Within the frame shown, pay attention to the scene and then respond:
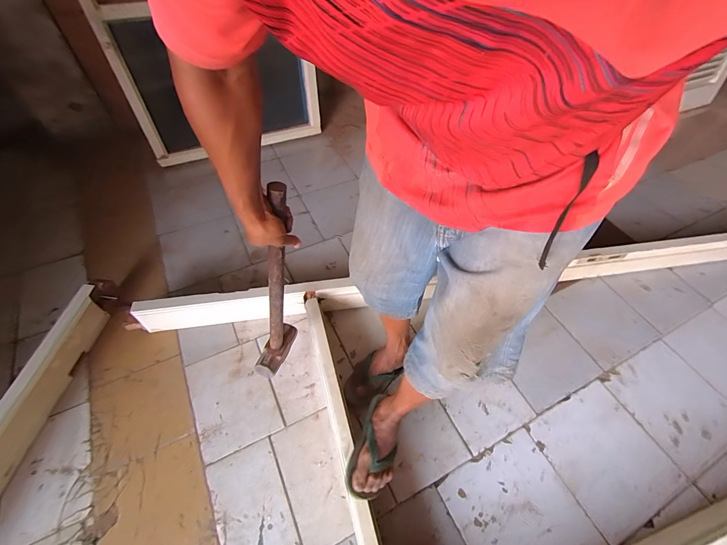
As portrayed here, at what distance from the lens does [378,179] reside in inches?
21.22

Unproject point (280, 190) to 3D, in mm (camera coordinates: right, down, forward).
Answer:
(-142, -139, 570)

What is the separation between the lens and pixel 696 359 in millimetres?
1130

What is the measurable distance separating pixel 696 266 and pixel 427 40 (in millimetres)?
1738

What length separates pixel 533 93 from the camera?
22.2 cm

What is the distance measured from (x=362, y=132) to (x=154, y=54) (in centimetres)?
101.0

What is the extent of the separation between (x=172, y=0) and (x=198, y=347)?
39.62 inches

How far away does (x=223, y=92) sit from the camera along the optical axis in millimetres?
377

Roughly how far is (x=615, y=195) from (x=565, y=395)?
0.86m

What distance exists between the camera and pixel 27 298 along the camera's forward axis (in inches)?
42.82

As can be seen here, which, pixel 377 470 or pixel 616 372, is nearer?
pixel 377 470

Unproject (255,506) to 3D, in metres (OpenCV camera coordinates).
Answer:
(-0.268, 0.583, 0.834)

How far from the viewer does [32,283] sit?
1113 mm

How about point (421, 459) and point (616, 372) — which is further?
point (616, 372)

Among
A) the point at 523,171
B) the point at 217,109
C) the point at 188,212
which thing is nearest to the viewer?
the point at 523,171

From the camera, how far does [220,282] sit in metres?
1.23

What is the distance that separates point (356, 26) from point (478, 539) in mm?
1050

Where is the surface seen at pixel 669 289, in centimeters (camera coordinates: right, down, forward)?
(120.1, 6.6, 131.3)

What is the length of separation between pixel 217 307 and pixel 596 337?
125.7cm

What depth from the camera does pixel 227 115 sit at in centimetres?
39.2

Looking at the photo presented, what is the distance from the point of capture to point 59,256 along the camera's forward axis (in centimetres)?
120.3

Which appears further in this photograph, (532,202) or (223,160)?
(223,160)

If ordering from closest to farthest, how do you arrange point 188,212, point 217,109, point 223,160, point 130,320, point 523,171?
point 523,171 < point 217,109 < point 223,160 < point 130,320 < point 188,212
